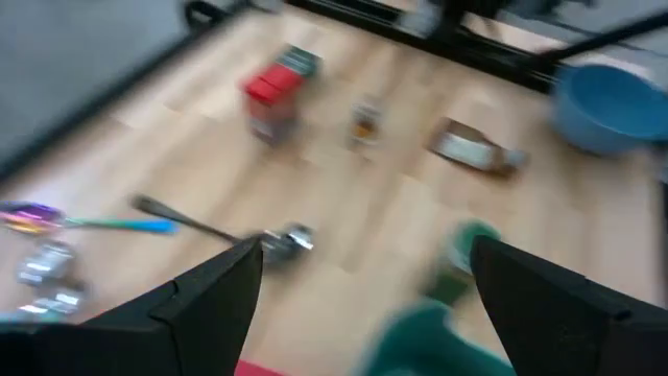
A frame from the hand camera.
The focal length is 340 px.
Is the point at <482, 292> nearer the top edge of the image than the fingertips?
no
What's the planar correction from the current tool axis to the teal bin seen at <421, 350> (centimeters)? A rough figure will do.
right 6 / down 17
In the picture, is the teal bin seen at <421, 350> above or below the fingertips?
below
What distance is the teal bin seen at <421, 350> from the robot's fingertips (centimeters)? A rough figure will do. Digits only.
23
